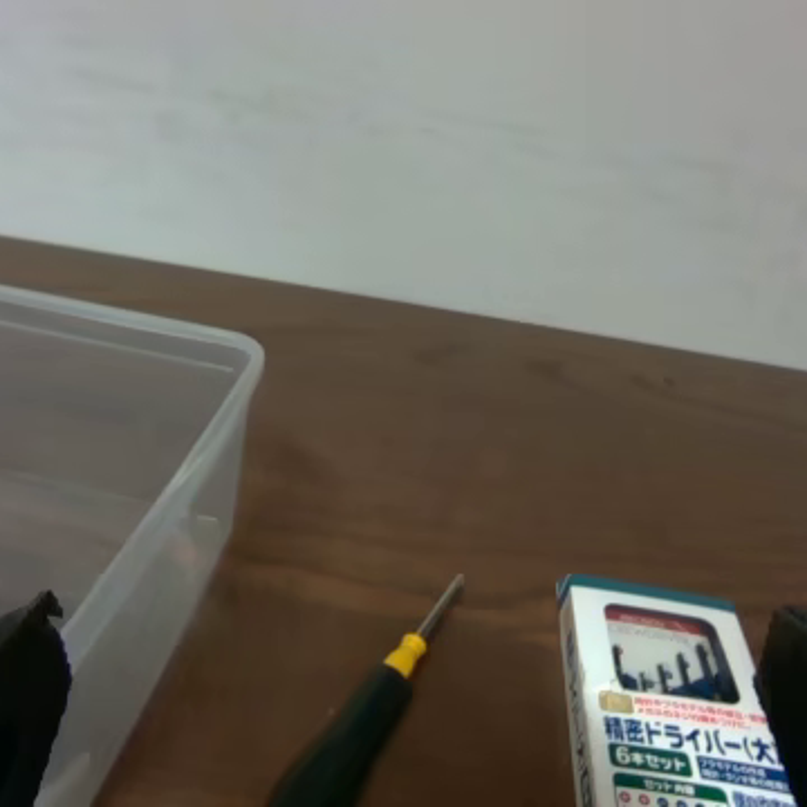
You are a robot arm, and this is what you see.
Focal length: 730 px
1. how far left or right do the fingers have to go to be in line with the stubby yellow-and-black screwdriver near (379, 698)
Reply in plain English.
To be in line with the stubby yellow-and-black screwdriver near (379, 698), the fingertips should slide 11 mm left.
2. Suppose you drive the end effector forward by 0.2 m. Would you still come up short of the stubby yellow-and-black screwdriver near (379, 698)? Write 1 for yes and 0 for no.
0
